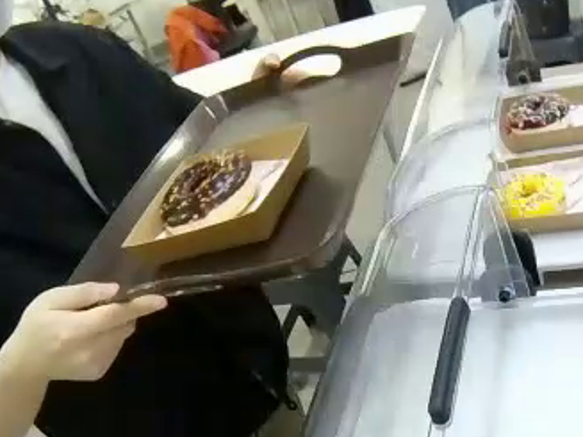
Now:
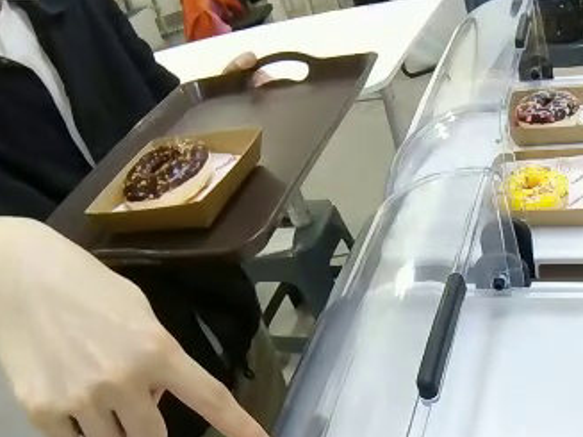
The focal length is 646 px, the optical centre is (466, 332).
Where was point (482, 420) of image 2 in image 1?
[498, 432]
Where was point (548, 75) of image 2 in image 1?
[536, 78]
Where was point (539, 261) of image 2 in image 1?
[542, 268]
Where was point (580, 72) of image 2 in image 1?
[567, 71]
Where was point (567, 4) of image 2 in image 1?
out of view
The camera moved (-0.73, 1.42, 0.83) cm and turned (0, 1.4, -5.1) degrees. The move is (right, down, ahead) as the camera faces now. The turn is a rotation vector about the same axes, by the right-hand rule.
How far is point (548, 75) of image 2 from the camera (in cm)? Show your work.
In image 1: (536, 78)
Lens distortion: too large to triangulate
Depth by eye ≈ 98.6 cm
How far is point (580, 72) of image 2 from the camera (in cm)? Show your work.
In image 1: (567, 71)
Lens distortion: too large to triangulate
Depth by eye ≈ 105.3 cm
